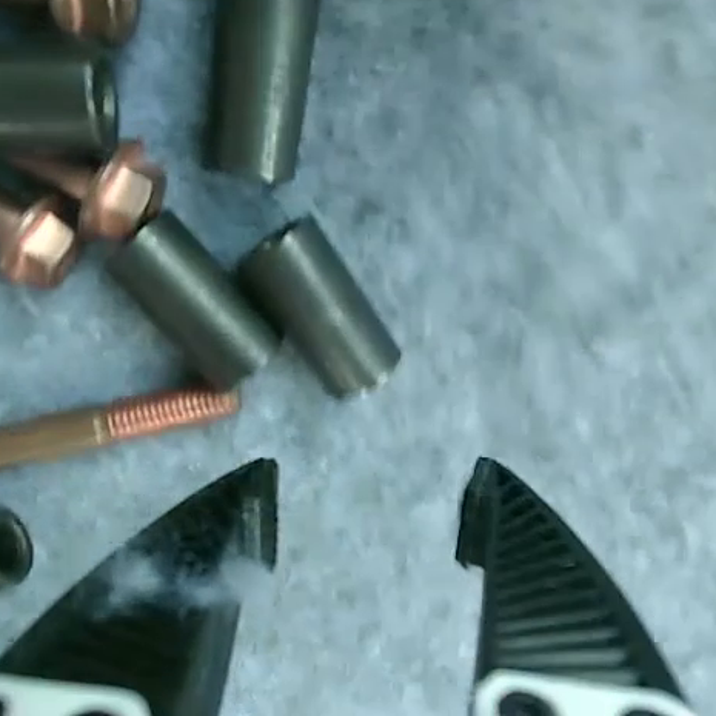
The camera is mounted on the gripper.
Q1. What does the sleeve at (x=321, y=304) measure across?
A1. 1.7 centimeters.

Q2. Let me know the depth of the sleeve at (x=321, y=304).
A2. 13.1 centimeters.

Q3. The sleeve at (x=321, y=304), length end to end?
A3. 3.5 centimeters.

